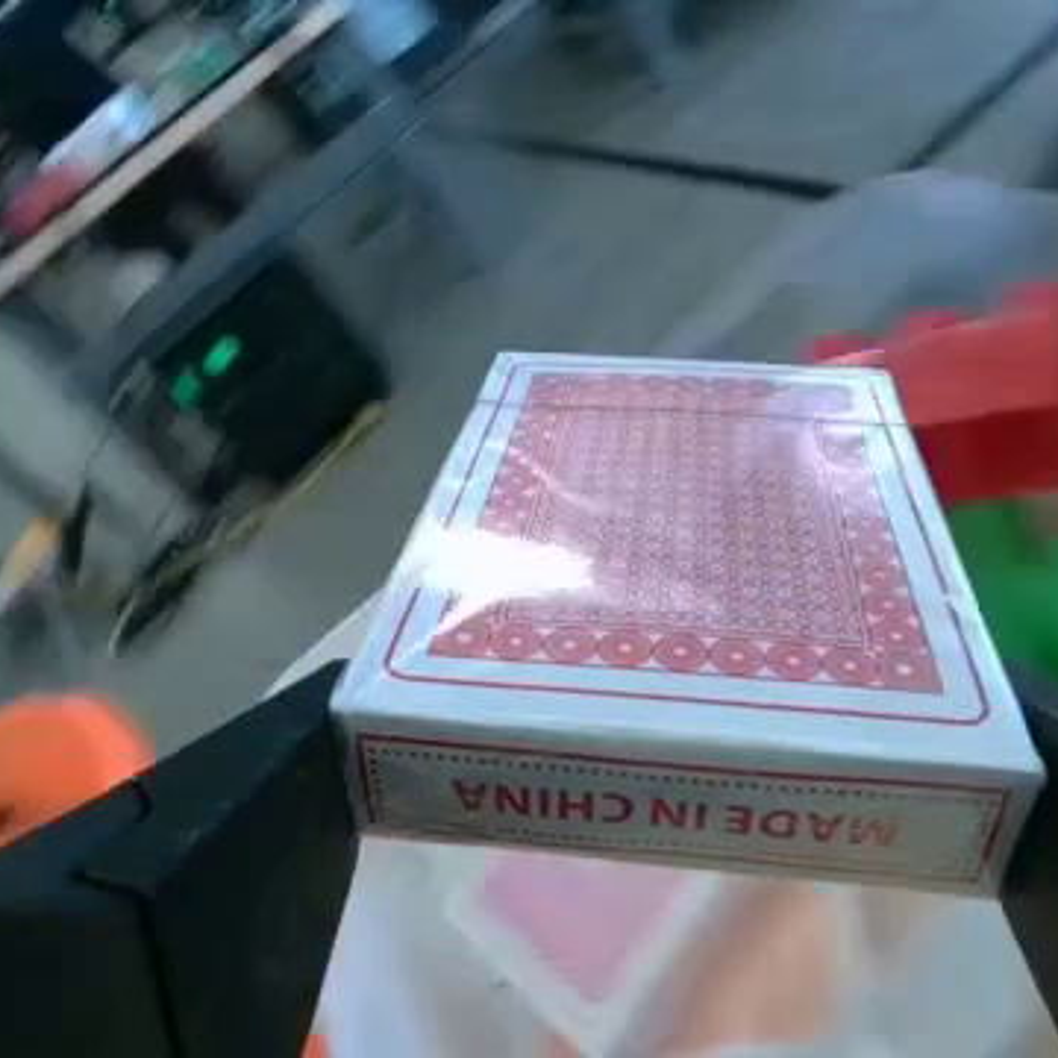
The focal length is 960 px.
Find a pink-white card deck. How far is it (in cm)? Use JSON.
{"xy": [674, 677], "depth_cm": 9.0}
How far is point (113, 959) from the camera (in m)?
0.056
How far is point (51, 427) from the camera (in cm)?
311.1
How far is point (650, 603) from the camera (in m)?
0.099
